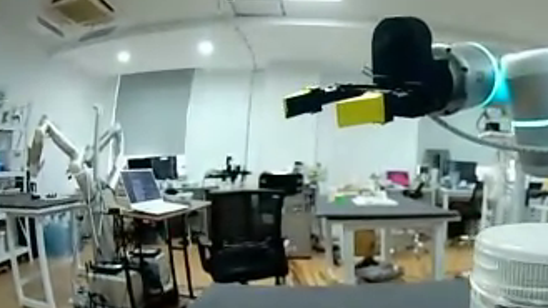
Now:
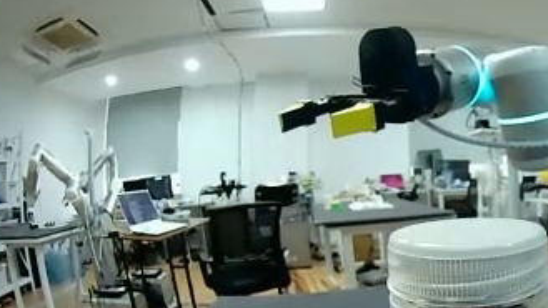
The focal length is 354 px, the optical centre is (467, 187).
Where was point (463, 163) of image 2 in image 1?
[470, 165]
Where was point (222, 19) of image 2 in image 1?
[238, 3]
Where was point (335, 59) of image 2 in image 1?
[349, 51]
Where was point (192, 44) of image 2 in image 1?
[207, 26]
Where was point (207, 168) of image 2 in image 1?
[213, 152]
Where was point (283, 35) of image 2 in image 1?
[299, 24]
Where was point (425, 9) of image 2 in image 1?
[443, 7]
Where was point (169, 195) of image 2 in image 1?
[173, 176]
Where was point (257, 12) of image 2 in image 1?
out of view
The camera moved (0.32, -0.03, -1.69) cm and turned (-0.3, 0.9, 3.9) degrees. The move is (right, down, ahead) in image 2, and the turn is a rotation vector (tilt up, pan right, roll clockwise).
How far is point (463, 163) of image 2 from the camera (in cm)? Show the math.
In image 1: (470, 165)
Lens distortion: small
With the camera's turn undone = (470, 165) rotated by (0.3, -0.9, -3.9) degrees = (463, 163)
Parallax in x = 463 − 463 = 0 px, too small to triangulate
Estimated depth ≈ 440.3 cm
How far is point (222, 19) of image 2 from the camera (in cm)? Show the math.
In image 1: (238, 3)
Lens distortion: too large to triangulate
Estimated depth ≈ 200.0 cm
